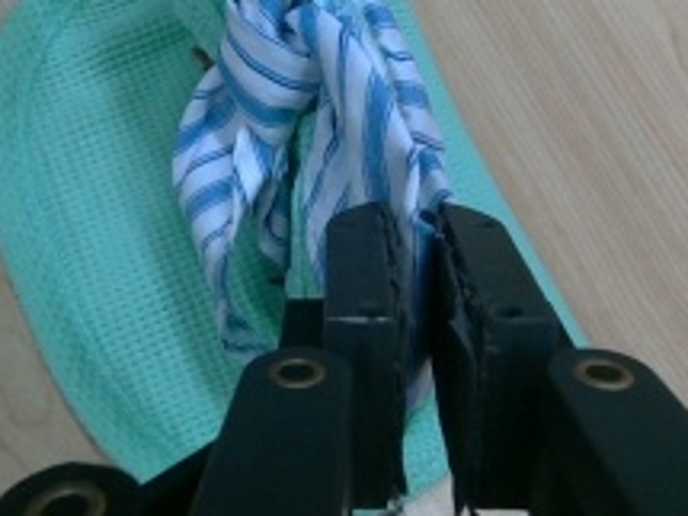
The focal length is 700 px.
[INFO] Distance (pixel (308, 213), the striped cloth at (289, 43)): 2.7cm
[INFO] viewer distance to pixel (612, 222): 20.7cm
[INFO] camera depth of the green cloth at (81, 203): 17.9cm
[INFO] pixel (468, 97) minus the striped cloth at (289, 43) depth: 11.2cm
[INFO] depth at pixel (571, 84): 21.9cm
